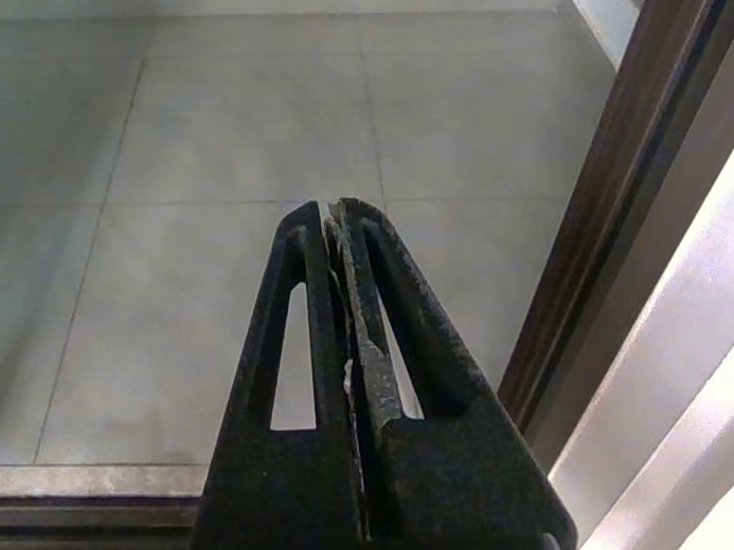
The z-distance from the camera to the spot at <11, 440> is 99.9 centimetres.
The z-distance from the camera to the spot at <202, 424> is 105.2 centimetres.
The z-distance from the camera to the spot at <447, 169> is 145.0 centimetres.
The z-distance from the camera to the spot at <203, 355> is 112.5 centimetres.
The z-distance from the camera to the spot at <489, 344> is 118.5 centimetres.
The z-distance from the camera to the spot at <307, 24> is 176.1 centimetres.
